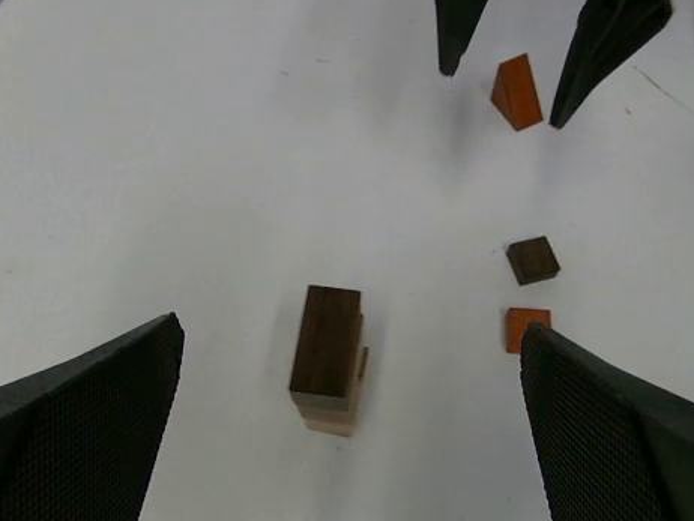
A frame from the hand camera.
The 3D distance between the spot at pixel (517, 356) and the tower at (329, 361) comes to 6.6 in.
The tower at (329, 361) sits 11.9 in from the camera.
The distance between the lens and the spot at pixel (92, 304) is 17.1 in.
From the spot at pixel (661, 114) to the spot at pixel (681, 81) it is 1.9 in.
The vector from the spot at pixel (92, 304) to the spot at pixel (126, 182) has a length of 4.2 in.
